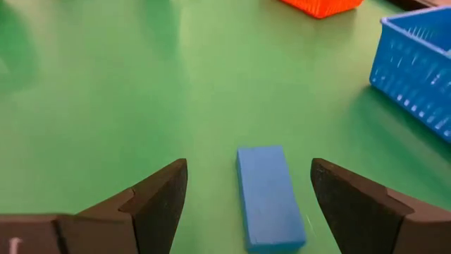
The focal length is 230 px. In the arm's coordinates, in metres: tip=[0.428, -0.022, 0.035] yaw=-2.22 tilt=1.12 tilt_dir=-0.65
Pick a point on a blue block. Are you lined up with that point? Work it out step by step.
Blue block: at (268, 197)
Where the gripper would land if it went straight down: (244, 194)
Error right in the picture ≈ 0.013 m
Error up in the picture ≈ -0.002 m
Picture right, in the arm's axes = (cos(yaw), sin(yaw)) = (cos(-2.22), sin(-2.22)) = (-0.605, -0.797)
Picture up, in the arm's axes = (-sin(yaw), cos(yaw)) = (0.797, -0.605)
Move = error right · picture right + error up · picture up = 0.013 · (-0.605, -0.797) + (-0.002) · (0.797, -0.605) = (-0.009, -0.009) m
Target = tip + move = (0.428, -0.022) + (-0.009, -0.009) = (0.419, -0.031) m
Distance to move = √((-0.009)² + (-0.009)²) = 0.013 m
Lined up (within 0.02 m)? 0.013 < 0.02, so yes
